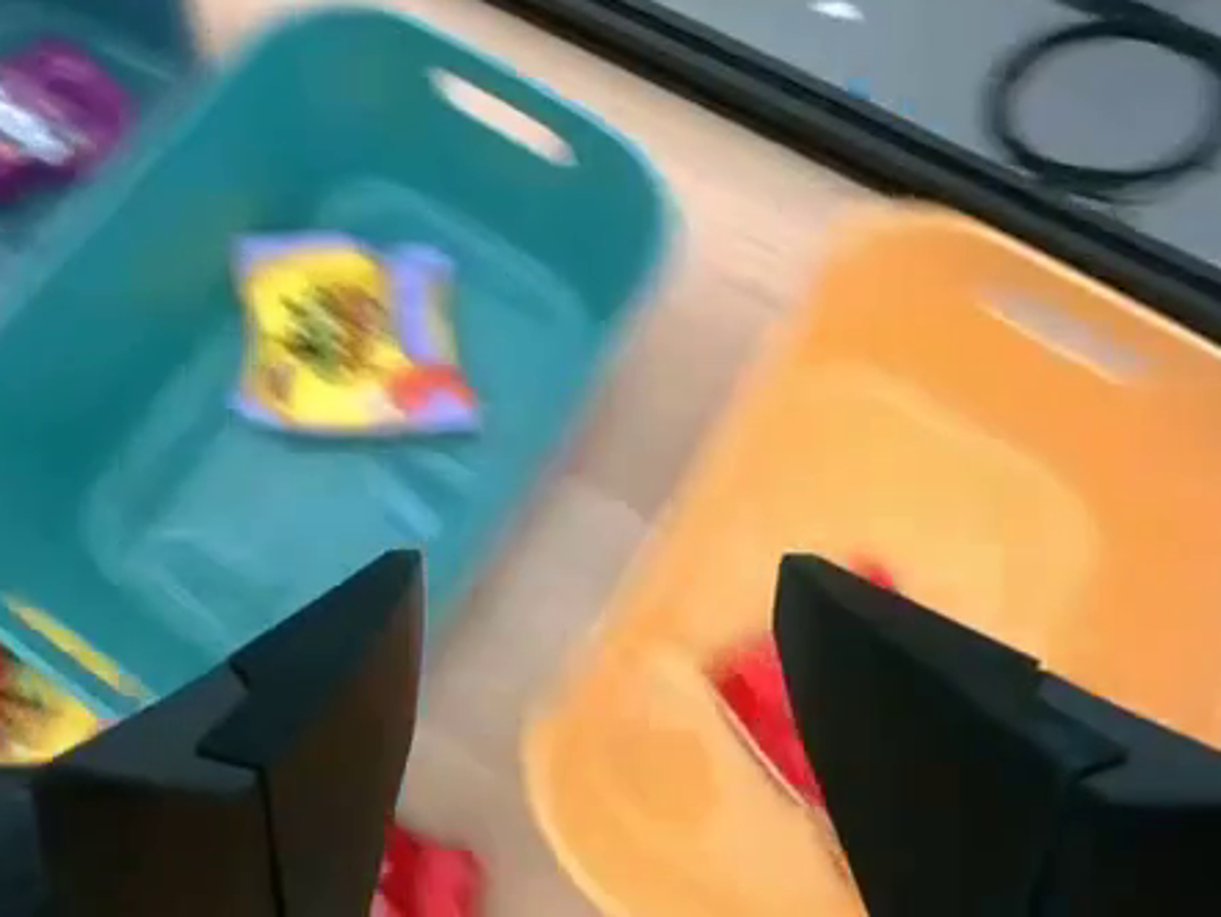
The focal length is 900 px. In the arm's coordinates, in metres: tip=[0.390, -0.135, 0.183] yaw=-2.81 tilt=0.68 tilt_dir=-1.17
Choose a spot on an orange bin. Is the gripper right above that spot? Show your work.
Orange bin: at (987, 435)
Spot straight below the gripper: (583, 658)
Error right in the image ≈ 0.141 m
Error up in the image ≈ 0.077 m
Image right, in the arm's axes = (cos(yaw), sin(yaw)) = (cos(-2.81), sin(-2.81)) = (-0.946, -0.326)
Image up, in the arm's axes = (-sin(yaw), cos(yaw)) = (0.326, -0.946)
Move = error right * image right + error up * image up = 0.141 * (-0.946, -0.326) + 0.077 * (0.326, -0.946) = (-0.108, -0.119) m
Target = tip + move = (0.390, -0.135) + (-0.108, -0.119) = (0.282, -0.254) m
Distance to move = sqrt((-0.108)^2 + (-0.119)^2) = 0.161 m
Lined up (within 0.02 m)? 0.161 >= 0.02, so no
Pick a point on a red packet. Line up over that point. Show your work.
Red packet: at (435, 876)
Spot straight below the gripper: (583, 658)
Error right in the image ≈ -0.042 m
Error up in the image ≈ -0.057 m
Image right, in the arm's axes = (cos(yaw), sin(yaw)) = (cos(-2.81), sin(-2.81)) = (-0.946, -0.326)
Image up, in the arm's axes = (-sin(yaw), cos(yaw)) = (0.326, -0.946)
Move = error right * image right + error up * image up = -0.042 * (-0.946, -0.326) + (-0.057) * (0.326, -0.946) = (0.021, 0.068) m
Target = tip + move = (0.390, -0.135) + (0.021, 0.068) = (0.411, -0.067) m
Distance to move = sqrt(0.021^2 + 0.068^2) = 0.071 m
Lined up before the move (within 0.02 m)? 0.071 >= 0.02, so no
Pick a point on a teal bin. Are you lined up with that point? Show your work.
Teal bin: at (125, 526)
Spot straight below the gripper: (583, 658)
Error right in the image ≈ -0.151 m
Error up in the image ≈ 0.046 m
Image right, in the arm's axes = (cos(yaw), sin(yaw)) = (cos(-2.81), sin(-2.81)) = (-0.946, -0.326)
Image up, in the arm's axes = (-sin(yaw), cos(yaw)) = (0.326, -0.946)
Move = error right * image right + error up * image up = -0.151 * (-0.946, -0.326) + 0.046 * (0.326, -0.946) = (0.158, 0.006) m
Target = tip + move = (0.390, -0.135) + (0.158, 0.006) = (0.548, -0.129) m
Distance to move = sqrt(0.158^2 + 0.006^2) = 0.158 m
Lined up (within 0.02 m)? 0.158 >= 0.02, so no
